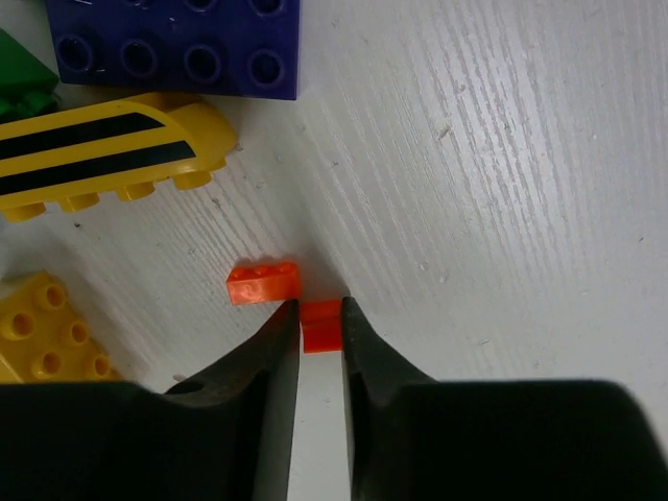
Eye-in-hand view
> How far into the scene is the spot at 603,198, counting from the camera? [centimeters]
About 13.2 cm.
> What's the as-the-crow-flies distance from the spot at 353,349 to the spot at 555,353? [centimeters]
Approximately 10.5 cm.
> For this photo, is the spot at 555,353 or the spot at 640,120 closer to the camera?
Should be the spot at 640,120.
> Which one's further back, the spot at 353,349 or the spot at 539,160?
The spot at 539,160 is farther.
